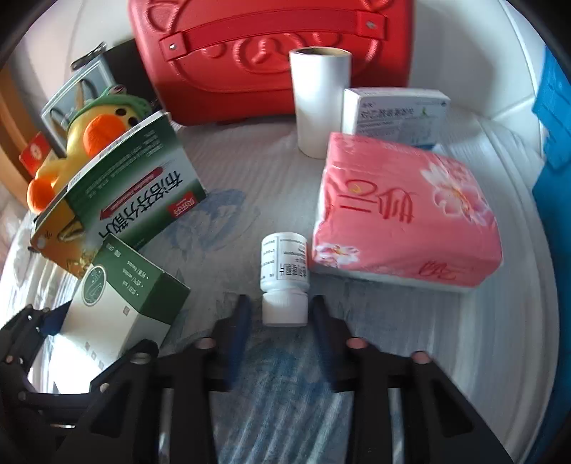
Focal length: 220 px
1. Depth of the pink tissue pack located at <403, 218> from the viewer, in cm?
9.1 cm
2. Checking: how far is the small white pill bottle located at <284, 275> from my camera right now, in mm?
113 mm
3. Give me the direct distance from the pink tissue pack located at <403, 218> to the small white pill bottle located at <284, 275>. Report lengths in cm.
6.6 cm
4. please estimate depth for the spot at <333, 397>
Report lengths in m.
0.097 m
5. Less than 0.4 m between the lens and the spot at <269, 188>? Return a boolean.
True
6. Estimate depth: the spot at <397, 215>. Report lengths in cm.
9.2 cm
